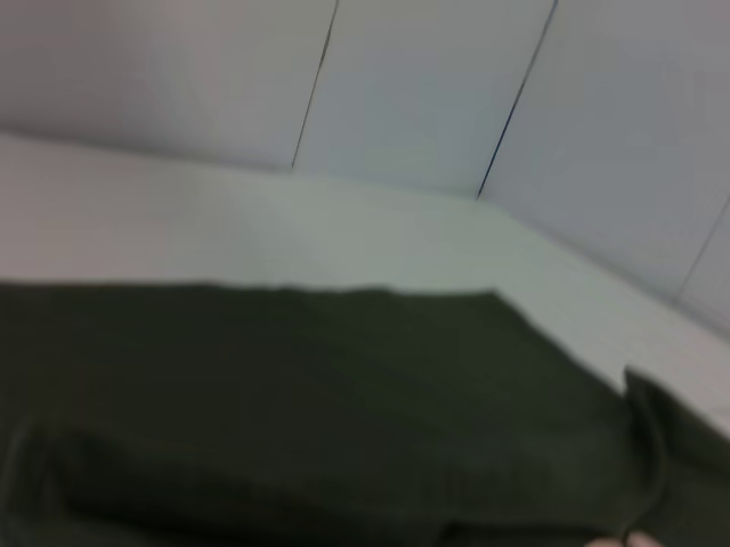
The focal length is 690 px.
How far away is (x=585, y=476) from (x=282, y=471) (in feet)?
0.677

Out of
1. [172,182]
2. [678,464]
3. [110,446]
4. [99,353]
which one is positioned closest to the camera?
[110,446]

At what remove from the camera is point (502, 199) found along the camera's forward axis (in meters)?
1.121

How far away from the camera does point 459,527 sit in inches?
14.57

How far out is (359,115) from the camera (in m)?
0.957

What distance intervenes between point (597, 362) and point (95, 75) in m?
0.600

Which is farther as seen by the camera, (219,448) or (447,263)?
(447,263)

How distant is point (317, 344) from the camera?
50.4 cm

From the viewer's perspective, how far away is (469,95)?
1.040m

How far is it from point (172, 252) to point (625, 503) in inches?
15.21

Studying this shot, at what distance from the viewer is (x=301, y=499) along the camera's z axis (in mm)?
354

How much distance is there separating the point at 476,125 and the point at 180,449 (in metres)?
0.836

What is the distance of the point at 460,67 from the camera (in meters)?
1.006

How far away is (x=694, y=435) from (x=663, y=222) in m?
0.457

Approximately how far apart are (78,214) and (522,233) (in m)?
0.613

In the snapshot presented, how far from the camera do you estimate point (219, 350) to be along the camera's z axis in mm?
458

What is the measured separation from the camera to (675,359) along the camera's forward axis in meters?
0.703

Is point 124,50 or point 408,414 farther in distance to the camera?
point 124,50

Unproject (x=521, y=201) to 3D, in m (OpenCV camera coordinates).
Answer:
(0.259, -0.120, 1.097)

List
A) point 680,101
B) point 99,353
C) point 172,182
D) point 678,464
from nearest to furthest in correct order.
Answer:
1. point 99,353
2. point 678,464
3. point 172,182
4. point 680,101

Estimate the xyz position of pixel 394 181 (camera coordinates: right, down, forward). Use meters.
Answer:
(0.055, -0.144, 1.040)

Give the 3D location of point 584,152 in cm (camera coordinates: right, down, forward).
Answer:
(32.7, -18.1, 100.8)

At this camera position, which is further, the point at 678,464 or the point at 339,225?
the point at 339,225
